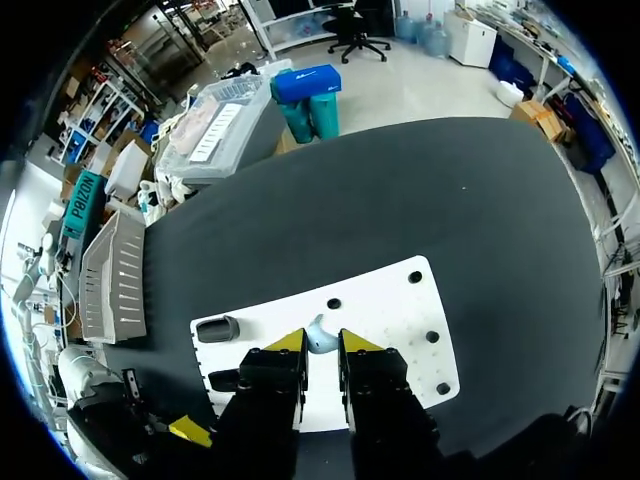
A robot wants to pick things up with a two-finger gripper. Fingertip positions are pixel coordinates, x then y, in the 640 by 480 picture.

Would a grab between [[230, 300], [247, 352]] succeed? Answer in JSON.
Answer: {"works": true}

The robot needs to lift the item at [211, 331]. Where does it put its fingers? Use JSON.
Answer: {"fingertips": [[221, 308], [229, 350]]}

